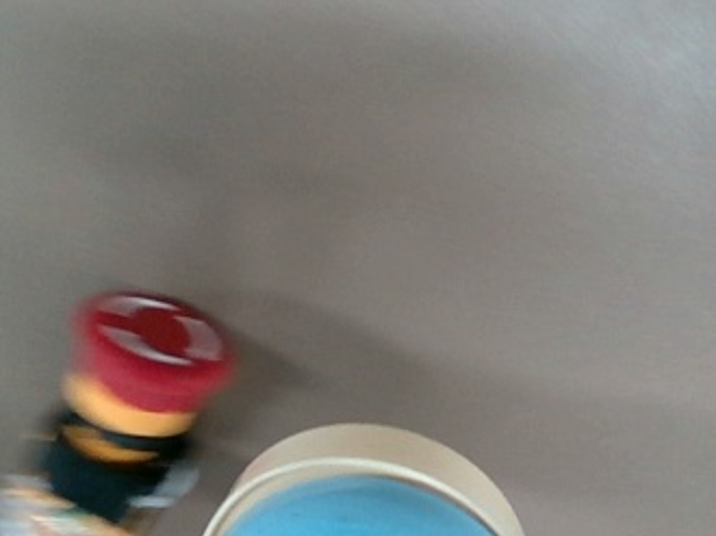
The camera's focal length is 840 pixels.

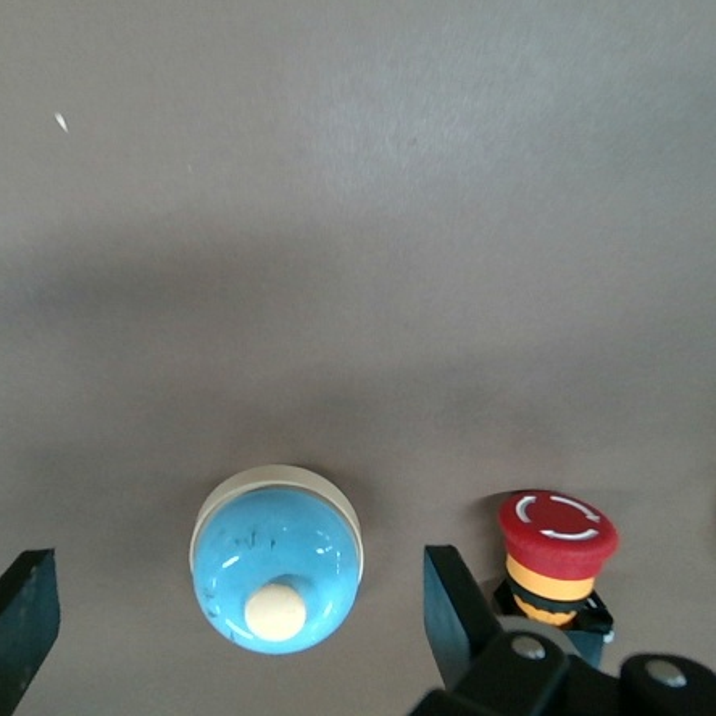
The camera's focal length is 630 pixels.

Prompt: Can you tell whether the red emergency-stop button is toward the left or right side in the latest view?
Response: right

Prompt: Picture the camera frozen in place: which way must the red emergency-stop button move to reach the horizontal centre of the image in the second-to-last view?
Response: right

